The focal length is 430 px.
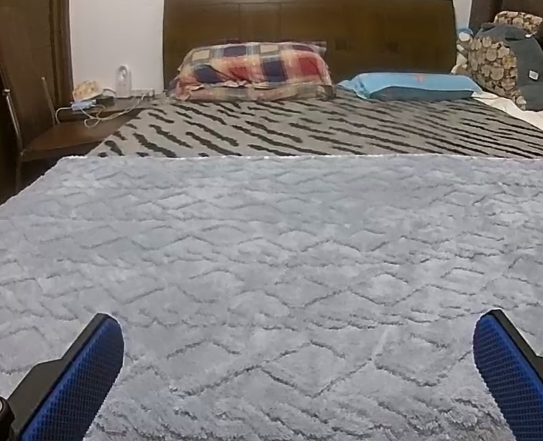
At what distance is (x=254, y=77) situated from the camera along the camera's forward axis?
5.485ft

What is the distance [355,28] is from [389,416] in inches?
77.22

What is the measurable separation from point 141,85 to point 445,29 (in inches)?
62.29

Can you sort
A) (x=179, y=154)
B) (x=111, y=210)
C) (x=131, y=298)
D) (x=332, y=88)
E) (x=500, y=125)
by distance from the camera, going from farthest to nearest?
1. (x=332, y=88)
2. (x=500, y=125)
3. (x=179, y=154)
4. (x=111, y=210)
5. (x=131, y=298)

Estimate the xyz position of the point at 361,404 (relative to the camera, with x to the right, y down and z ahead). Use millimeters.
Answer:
(72, 153, 329)

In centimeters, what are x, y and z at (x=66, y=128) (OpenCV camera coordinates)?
(-85.0, -36.6, 162.0)

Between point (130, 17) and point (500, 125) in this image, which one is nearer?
point (500, 125)

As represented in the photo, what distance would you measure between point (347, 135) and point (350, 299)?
76.4 cm

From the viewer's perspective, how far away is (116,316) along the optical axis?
1.424 ft

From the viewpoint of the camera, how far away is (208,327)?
418 mm

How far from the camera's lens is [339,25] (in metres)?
1.918

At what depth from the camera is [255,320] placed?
0.431 meters

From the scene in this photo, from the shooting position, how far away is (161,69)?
6.644 ft

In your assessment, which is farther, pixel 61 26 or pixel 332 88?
pixel 61 26

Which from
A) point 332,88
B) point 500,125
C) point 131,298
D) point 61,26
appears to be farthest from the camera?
point 61,26

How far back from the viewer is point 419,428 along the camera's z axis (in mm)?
307

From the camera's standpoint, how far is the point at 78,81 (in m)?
2.063

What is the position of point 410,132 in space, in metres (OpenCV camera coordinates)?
(0.391, -0.247, 1.165)

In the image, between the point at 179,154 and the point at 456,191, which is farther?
the point at 179,154

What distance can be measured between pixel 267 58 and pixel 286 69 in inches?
3.75

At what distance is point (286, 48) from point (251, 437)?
65.62 inches

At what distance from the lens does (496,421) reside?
302 millimetres

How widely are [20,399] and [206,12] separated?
6.902ft
